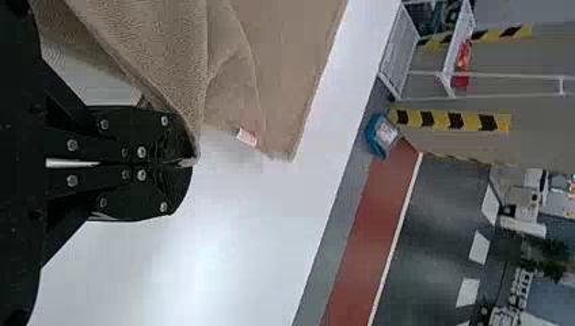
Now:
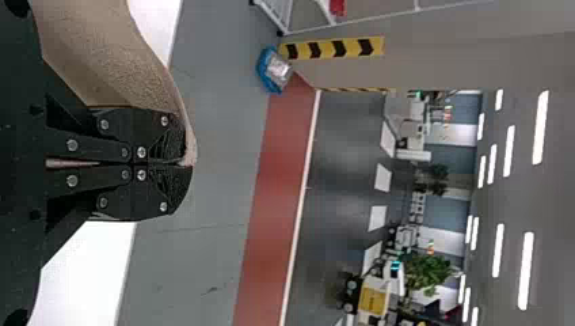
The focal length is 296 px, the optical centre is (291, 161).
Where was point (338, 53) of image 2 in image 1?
[454, 125]
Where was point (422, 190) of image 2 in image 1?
[528, 268]
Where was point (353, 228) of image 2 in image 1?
[438, 301]
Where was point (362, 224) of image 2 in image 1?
[450, 298]
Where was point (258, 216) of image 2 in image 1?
[343, 276]
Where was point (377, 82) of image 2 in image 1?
[495, 155]
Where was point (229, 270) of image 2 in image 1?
out of view
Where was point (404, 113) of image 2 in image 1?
[516, 178]
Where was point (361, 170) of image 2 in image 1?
[456, 236]
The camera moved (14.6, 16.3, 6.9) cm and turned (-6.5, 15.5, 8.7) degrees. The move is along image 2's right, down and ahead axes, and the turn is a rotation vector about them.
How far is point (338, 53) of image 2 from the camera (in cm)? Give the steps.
Match in image 1: (454, 125)
Lens distortion: small
With the camera's turn undone = (454, 125) rotated by (6.5, -15.5, -8.7) degrees = (355, 79)
Shift in y = 79 − 53 = 26 px
Pixels from centre = 79 − 161 = -82 px
Depth = (focal length × move down − pixels from centre × move ahead) / shift = (296 × 16.3 − (-82) × 6.9) / 26 = (4824.8 − (-565.8)) / 26 = 5390.6 / 26 = 207.3 cm
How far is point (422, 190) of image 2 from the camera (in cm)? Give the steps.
Match in image 1: (528, 268)
Lens distortion: small
With the camera's turn undone = (528, 268) rotated by (6.5, -15.5, -8.7) degrees = (422, 193)
Shift in y = 193 − 190 = 3 px, too small to triangulate
Estimated depth ≈ 1382.7 cm
